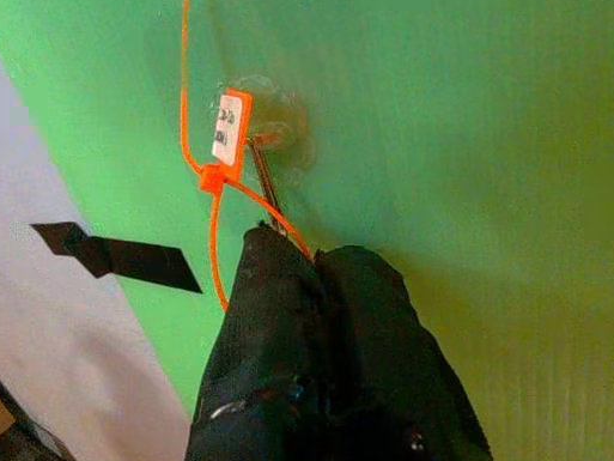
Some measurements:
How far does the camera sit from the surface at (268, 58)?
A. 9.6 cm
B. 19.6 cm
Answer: A.
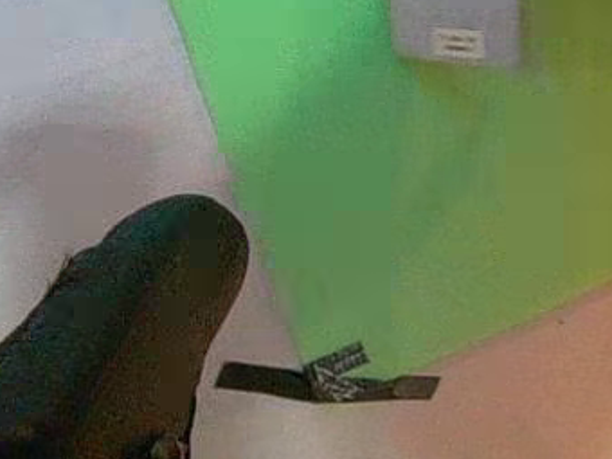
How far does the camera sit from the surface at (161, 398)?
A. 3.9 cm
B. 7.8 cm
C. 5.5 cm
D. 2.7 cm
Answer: B.
